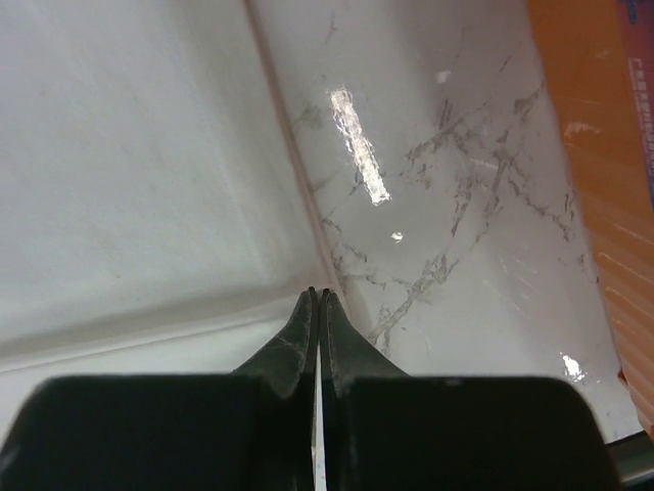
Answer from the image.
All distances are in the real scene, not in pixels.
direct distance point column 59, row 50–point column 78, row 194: 4.7 centimeters
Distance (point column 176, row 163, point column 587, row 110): 12.8 centimeters
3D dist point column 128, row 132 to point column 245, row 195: 4.5 centimeters
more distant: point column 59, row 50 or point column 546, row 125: Point column 546, row 125
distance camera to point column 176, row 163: 14.2 centimeters
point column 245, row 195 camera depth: 15.0 centimeters
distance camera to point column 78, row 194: 14.3 centimeters
